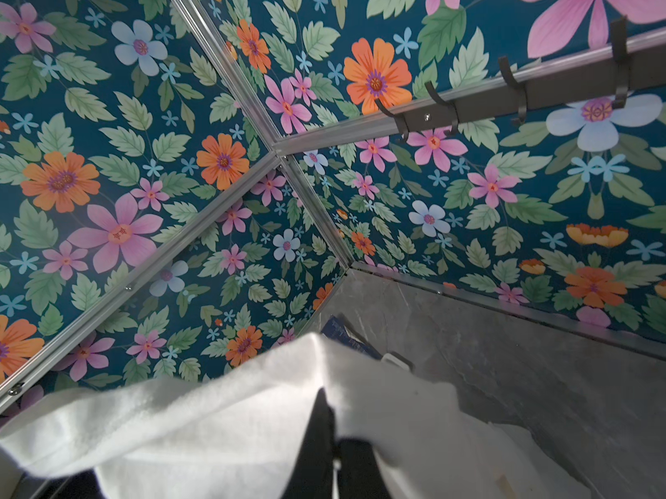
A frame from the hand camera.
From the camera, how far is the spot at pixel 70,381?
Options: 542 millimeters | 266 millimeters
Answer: 542 millimeters
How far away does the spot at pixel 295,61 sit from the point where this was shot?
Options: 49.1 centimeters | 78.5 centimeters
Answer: 49.1 centimeters
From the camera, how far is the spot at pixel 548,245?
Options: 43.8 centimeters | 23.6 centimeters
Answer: 43.8 centimeters
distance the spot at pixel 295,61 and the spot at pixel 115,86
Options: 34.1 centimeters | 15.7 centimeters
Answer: 34.1 centimeters
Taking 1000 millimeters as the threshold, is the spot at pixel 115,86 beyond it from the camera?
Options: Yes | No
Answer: No
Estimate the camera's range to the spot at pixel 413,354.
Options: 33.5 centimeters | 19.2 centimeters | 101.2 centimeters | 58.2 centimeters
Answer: 58.2 centimeters
